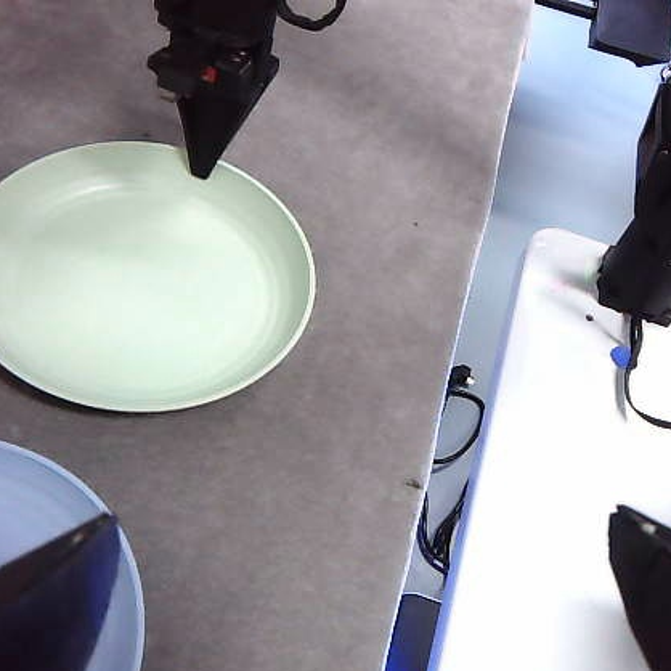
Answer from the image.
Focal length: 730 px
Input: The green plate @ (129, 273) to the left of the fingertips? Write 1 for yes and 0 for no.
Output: 1
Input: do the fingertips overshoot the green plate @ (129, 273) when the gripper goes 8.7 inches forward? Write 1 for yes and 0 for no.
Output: 0
